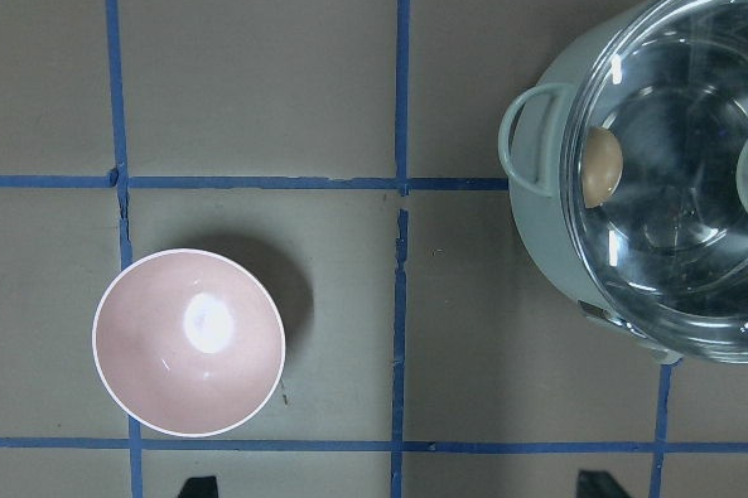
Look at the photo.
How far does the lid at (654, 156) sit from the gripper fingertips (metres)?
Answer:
0.411
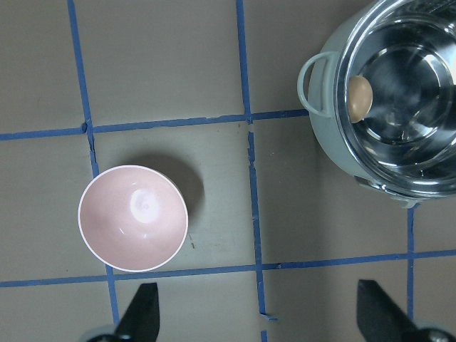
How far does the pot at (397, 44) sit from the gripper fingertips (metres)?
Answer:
0.417
